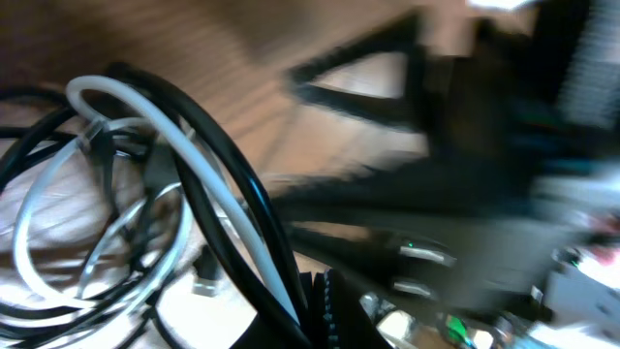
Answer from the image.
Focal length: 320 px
Prompt: Measure how far the surface at column 46, row 30 and the surface at column 314, row 112 are from each other. Tell me briefly.
Response: About 15.8 centimetres apart.

Prompt: Checking: how far is the surface at column 46, row 30 from my camera right now? Answer in a sentence.
Response: It's 11.3 centimetres away.

Prompt: Judging from the image, how far is the surface at column 433, row 196 from the surface at column 251, row 78? Tell me briefly.
Response: Approximately 14.9 centimetres.

Prompt: Measure the straight-line distance from the surface at column 190, row 258 to the surface at column 449, row 293. Tell me briefly.
Response: About 14.7 centimetres apart.

